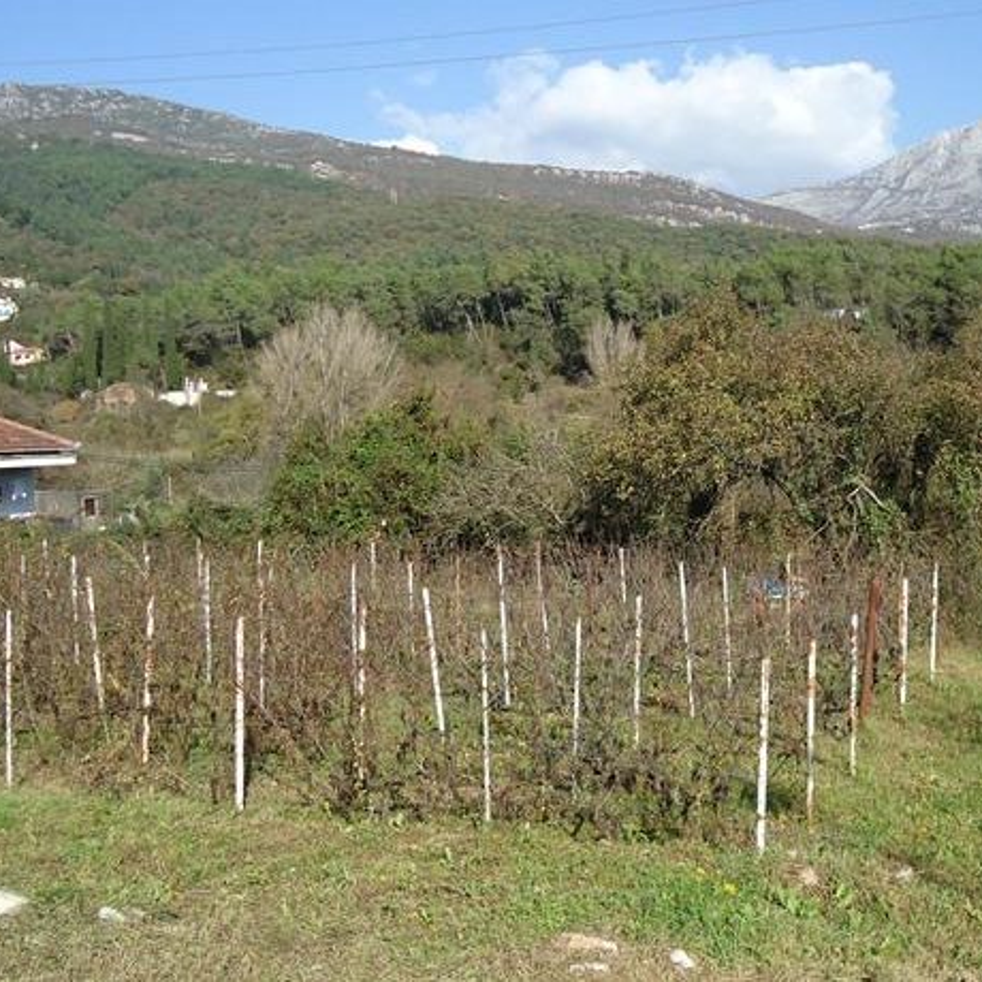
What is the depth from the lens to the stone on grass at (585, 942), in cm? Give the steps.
Edges: (558, 941), (618, 945)
Real span across the line of sight ~ 25.8 cm
Apparent span = sqrt((618 - 558)**2 + (945 - 941)**2) = 60 px
Focal length ~ 1210 px
Depth = focal length * real span / apparent span = 1210 * 25.8 / 60 = 520.3 cm
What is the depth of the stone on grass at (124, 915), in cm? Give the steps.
Edges: (96, 912), (144, 919)
Real span across the line of sight ~ 21.3 cm
Apparent span = sqrt((144 - 96)**2 + (919 - 912)**2) = 49 px
Depth = focal length * real span / apparent span = 1210 * 21.3 / 49 = 526.0 cm
